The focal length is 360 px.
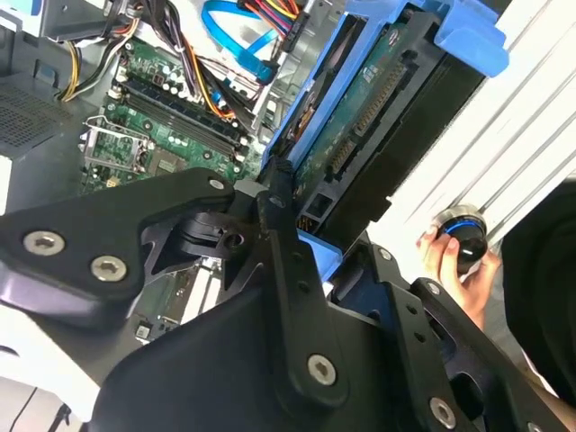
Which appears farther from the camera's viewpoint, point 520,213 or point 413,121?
point 520,213

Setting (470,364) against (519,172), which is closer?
(470,364)

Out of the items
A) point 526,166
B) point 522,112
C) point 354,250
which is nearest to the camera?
point 354,250

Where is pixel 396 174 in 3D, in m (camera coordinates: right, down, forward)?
(0.035, -0.013, 0.112)

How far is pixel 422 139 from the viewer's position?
10.6 cm

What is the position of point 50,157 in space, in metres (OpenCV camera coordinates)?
(-0.231, -0.056, 0.347)

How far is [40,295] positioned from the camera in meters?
0.06

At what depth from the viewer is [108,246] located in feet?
0.23

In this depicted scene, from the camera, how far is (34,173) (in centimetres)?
33.0

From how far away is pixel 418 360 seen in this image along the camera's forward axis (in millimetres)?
75

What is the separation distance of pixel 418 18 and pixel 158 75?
33.8 cm

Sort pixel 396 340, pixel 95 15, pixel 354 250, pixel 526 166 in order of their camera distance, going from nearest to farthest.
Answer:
pixel 396 340 < pixel 354 250 < pixel 95 15 < pixel 526 166

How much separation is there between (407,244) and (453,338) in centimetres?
43.0

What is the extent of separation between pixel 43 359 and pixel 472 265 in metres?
0.51

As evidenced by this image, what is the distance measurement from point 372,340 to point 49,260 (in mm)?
69

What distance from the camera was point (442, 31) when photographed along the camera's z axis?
9.1 centimetres

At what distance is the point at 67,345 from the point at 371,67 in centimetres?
10.9

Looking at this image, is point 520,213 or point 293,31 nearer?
point 293,31

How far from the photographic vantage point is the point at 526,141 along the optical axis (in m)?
0.43

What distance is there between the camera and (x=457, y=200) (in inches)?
18.69

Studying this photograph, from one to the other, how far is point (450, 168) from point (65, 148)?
0.45m

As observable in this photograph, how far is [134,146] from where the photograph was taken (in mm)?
419

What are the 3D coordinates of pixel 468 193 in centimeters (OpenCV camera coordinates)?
(24.1, -2.7, 47.0)
